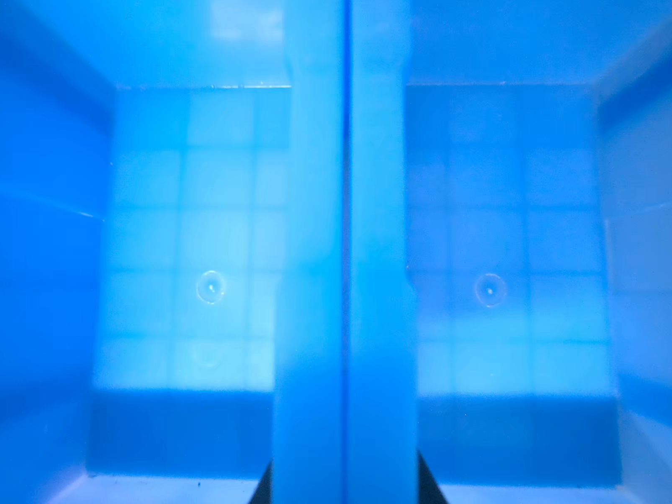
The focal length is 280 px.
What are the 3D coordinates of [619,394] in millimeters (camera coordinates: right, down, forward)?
(140, 66, 137)

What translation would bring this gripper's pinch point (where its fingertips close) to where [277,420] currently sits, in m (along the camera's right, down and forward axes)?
(-0.014, -0.018, -0.031)

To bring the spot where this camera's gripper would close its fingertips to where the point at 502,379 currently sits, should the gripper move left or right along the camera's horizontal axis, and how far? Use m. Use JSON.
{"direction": "right", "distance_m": 0.083}

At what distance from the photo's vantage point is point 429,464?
0.135 m

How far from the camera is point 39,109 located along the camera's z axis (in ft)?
0.390

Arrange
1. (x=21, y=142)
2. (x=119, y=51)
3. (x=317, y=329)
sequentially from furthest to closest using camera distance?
(x=119, y=51) → (x=21, y=142) → (x=317, y=329)

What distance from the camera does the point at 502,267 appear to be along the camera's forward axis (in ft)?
0.486

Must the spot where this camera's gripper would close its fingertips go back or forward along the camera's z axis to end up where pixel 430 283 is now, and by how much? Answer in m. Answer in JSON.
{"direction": "forward", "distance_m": 0.054}

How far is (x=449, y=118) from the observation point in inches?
6.16

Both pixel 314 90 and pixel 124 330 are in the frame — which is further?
pixel 124 330

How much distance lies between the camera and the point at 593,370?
0.141 m

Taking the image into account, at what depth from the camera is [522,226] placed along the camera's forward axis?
5.89 inches

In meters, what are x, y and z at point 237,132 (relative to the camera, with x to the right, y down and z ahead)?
(-0.053, -0.060, 0.156)

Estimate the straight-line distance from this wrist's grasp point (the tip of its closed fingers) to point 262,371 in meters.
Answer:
0.062

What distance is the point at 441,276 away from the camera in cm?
14.8

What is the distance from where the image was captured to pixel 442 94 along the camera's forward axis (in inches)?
6.22

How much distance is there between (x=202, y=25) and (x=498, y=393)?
0.209 metres

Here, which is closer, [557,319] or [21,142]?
[21,142]

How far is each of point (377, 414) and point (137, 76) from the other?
18.6 cm

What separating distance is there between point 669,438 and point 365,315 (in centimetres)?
15.3

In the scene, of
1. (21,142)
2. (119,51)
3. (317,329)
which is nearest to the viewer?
(317,329)

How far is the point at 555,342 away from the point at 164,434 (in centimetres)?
20.3

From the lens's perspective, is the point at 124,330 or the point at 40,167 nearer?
the point at 40,167

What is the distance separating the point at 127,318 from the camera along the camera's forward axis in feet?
0.483

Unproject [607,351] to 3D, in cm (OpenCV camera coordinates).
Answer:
(13.8, 4.7, 14.2)

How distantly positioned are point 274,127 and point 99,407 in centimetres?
16.2

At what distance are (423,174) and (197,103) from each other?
0.423ft
